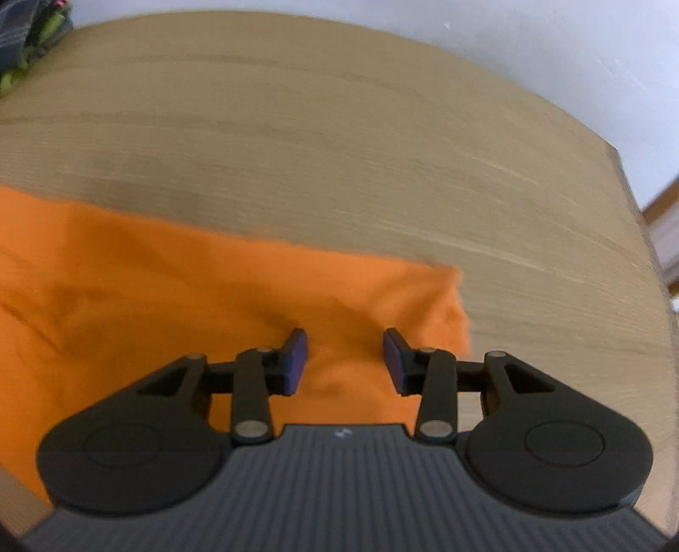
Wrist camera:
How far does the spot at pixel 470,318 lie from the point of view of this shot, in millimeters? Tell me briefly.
The range from the camera to the spot at pixel 470,318 is 183 mm.

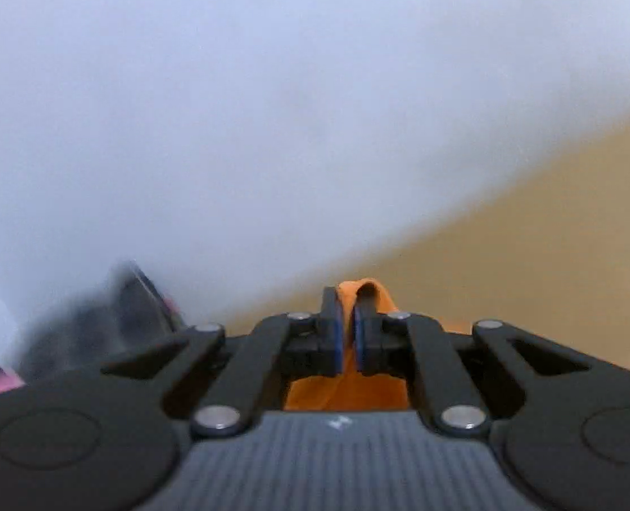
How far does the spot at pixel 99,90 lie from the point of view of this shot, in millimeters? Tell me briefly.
The range from the camera to the spot at pixel 99,90 is 648 mm.

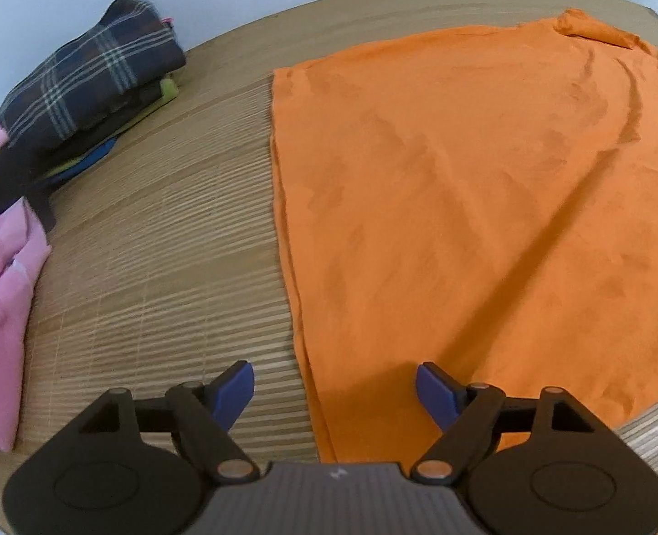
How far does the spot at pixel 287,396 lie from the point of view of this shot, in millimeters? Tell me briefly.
The range from the camera to the spot at pixel 287,396 is 178 mm.

